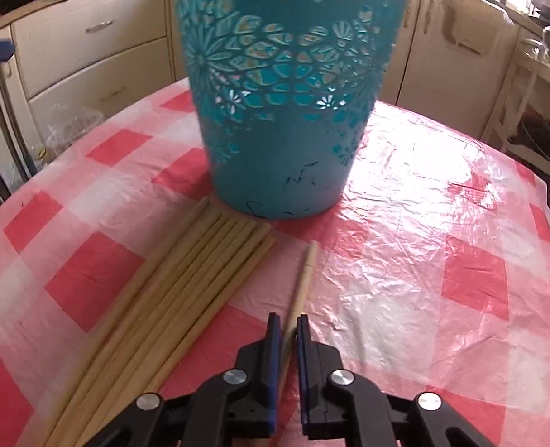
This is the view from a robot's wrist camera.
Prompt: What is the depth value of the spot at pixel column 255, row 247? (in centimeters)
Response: Close to 16 cm.

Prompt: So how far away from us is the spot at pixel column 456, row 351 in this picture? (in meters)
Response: It's 0.11 m away.

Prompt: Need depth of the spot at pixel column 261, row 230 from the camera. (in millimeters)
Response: I'd say 171 mm.

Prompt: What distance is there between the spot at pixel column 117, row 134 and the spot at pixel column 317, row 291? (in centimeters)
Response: It's about 27 cm.

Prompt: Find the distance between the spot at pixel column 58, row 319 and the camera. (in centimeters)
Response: I'd say 12 cm.

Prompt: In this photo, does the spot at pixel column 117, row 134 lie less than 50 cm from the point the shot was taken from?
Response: yes

